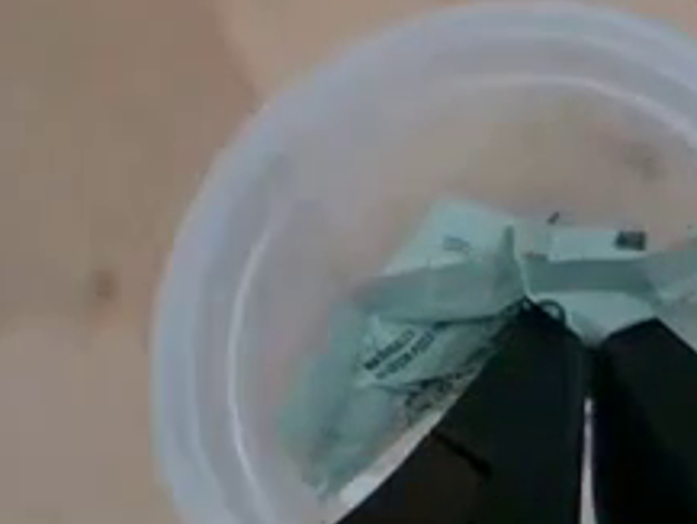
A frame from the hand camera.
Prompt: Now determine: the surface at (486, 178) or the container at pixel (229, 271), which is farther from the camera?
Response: the surface at (486, 178)

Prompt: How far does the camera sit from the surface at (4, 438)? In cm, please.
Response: 23.0 cm

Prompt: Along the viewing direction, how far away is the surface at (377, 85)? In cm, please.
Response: 16.8 cm

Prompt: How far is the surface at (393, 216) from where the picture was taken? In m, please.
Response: 0.192 m

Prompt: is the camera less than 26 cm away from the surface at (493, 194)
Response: yes

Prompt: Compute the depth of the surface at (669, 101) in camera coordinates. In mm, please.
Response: 160 mm

